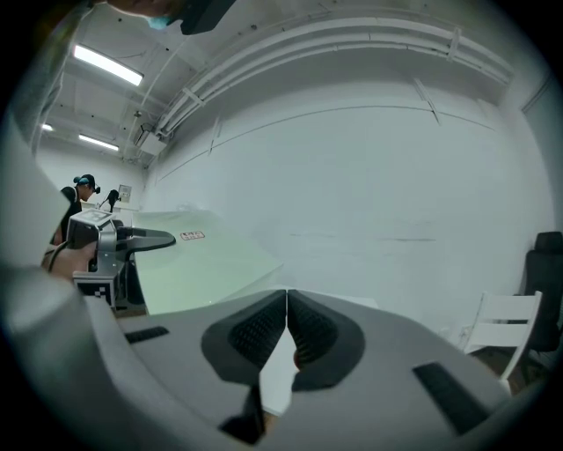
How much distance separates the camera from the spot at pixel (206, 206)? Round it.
132 cm
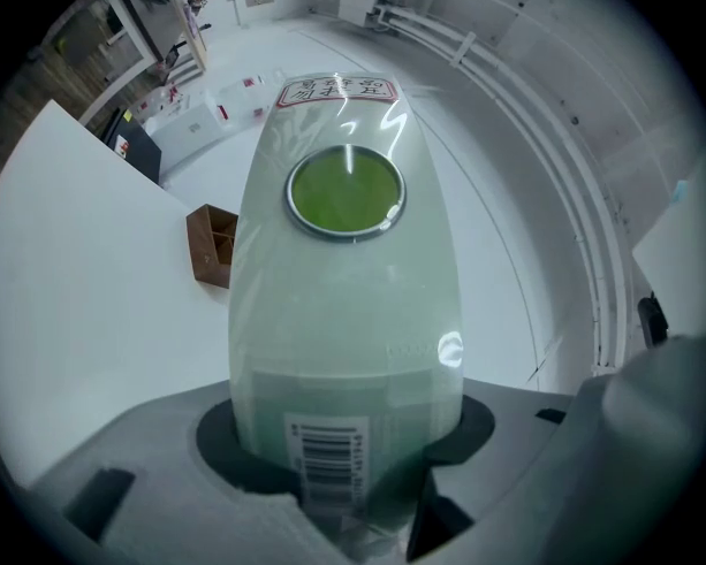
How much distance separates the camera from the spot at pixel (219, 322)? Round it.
30 cm
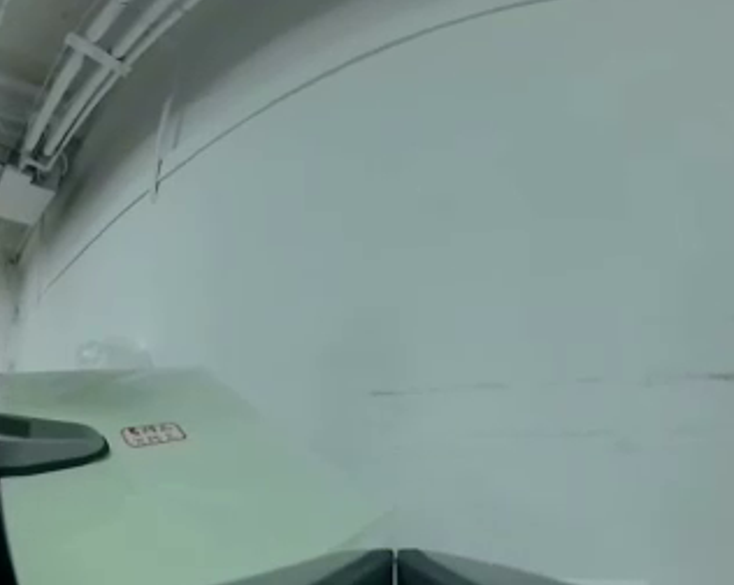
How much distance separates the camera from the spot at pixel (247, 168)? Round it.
120 cm
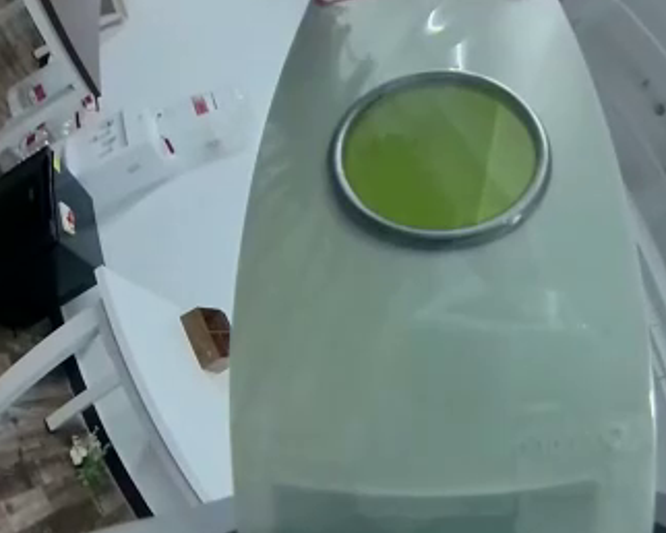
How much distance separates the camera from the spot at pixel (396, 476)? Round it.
6 cm
